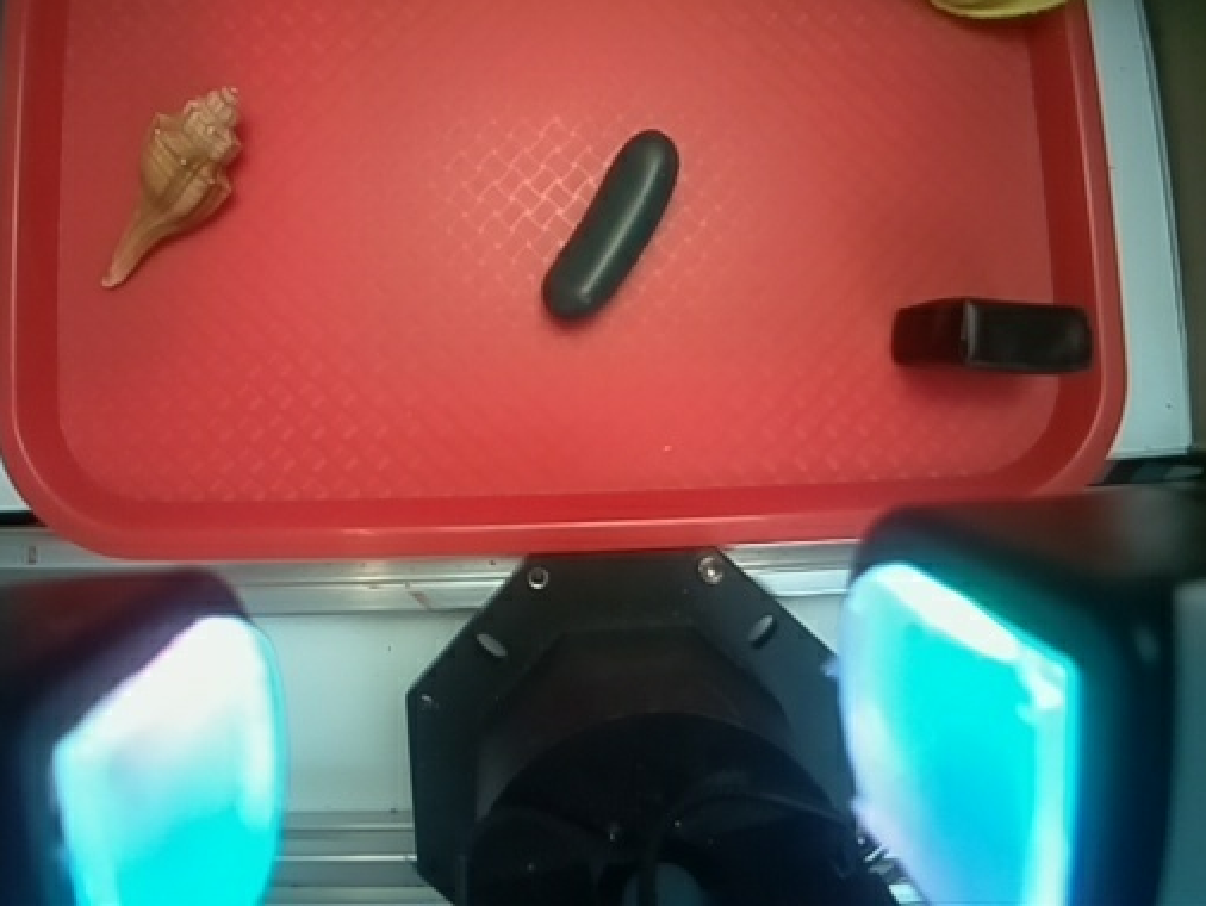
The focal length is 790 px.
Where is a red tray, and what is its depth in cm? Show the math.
Position in the image: (539, 492)
Edges: (1, 160), (1102, 160)
Apparent span = 1102 - 1 = 1101 px
Physical span ~ 40.1 cm
Distance = focal length * physical span / apparent span = 790 * 40.1 / 1101 = 28.8 cm
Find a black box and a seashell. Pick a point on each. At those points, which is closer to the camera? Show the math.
Black box: at (992, 334), depth ~ 24.2 cm
Seashell: at (177, 175), depth ~ 27.2 cm
Comparison: 24.2 < 27.2
Answer: black box
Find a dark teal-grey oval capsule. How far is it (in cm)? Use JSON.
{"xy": [611, 227], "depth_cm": 26.7}
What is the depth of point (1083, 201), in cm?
27.7
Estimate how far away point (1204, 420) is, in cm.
28.5
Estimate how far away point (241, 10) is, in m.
0.29
